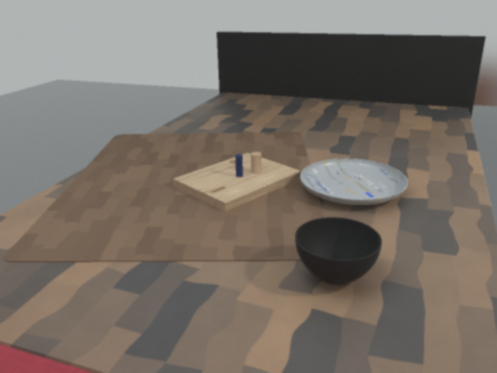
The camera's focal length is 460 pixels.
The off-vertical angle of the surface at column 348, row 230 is 14°.
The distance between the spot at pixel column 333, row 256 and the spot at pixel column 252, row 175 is 25.9 centimeters.
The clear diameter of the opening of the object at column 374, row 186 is 16.7 centimeters.
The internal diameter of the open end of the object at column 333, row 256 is 9.3 centimeters.
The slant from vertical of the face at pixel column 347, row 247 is 35°.
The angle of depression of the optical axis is 24°.
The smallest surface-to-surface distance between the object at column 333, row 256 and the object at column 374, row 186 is 11.3 centimeters.
